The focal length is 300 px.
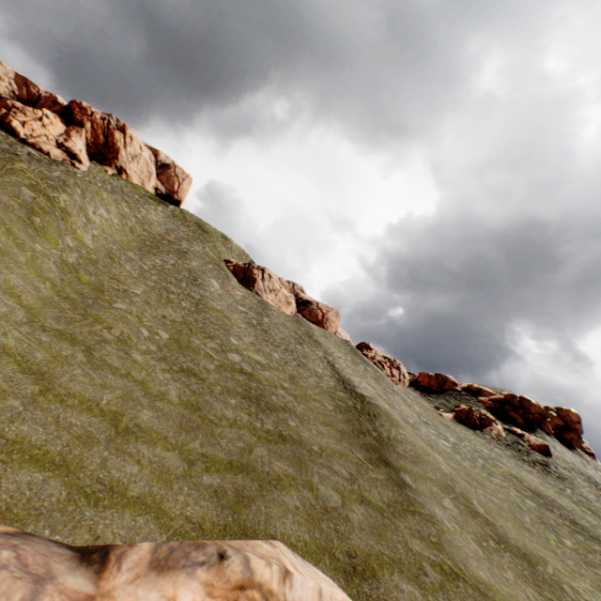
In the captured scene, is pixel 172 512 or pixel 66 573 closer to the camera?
pixel 66 573

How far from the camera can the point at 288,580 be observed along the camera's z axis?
22.5ft

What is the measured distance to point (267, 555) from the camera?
7.24m

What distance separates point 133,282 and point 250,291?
87.8 feet

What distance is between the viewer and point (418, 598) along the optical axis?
10.3m

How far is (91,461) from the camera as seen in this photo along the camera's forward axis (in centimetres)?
971

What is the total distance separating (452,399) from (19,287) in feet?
201

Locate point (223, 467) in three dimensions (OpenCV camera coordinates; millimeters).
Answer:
(-3253, 7085, 12773)

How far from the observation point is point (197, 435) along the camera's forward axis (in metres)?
13.9

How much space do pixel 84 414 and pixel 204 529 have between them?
20.2 ft

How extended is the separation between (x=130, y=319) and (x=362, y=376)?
27312 mm

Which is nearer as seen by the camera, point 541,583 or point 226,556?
point 226,556

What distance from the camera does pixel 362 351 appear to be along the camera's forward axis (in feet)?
192

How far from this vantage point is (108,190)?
48.0 metres

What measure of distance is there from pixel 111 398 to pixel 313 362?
22353 millimetres

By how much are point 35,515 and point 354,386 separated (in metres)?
25.7

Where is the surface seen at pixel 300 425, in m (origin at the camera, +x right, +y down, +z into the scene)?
(0.03, 7.87, 18.86)

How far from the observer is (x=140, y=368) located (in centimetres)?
1631

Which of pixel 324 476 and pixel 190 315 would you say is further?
pixel 190 315

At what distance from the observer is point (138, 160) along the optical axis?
6306cm

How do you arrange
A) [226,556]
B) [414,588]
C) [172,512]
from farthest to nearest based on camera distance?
[414,588] > [172,512] > [226,556]

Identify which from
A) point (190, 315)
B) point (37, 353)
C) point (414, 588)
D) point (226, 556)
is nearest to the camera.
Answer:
point (226, 556)

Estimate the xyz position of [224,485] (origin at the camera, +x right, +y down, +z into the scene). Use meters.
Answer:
(-2.98, 7.30, 11.84)
